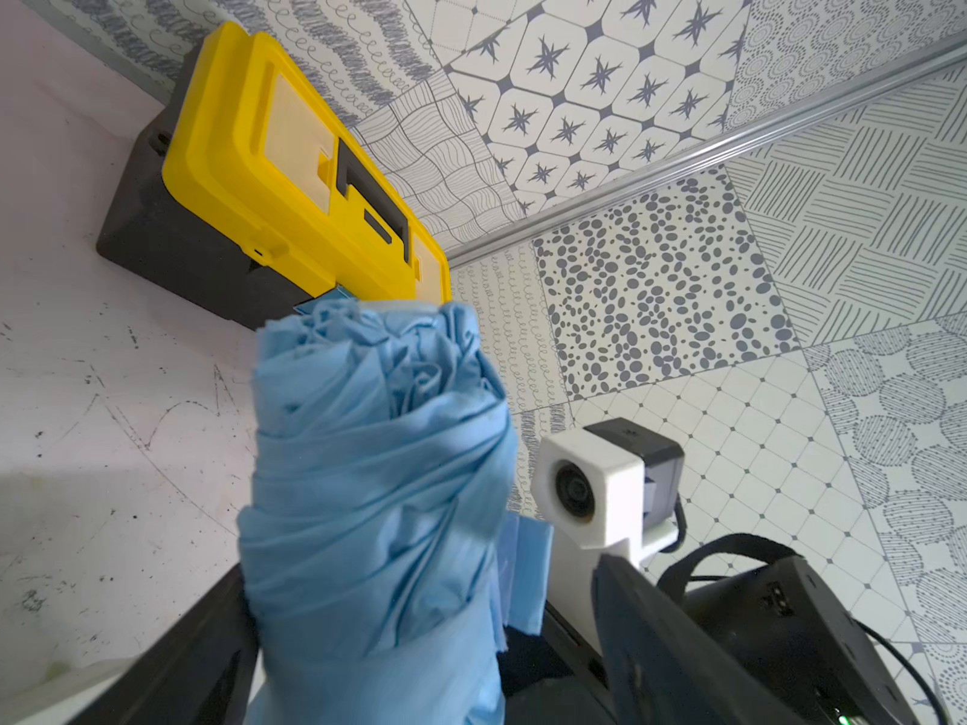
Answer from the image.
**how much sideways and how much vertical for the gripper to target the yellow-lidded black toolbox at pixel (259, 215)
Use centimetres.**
12.7 left, 3.7 up

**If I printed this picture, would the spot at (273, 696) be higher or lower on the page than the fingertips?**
lower

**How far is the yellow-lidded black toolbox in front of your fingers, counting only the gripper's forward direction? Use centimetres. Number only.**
25.3

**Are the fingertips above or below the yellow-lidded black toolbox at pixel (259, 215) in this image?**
below

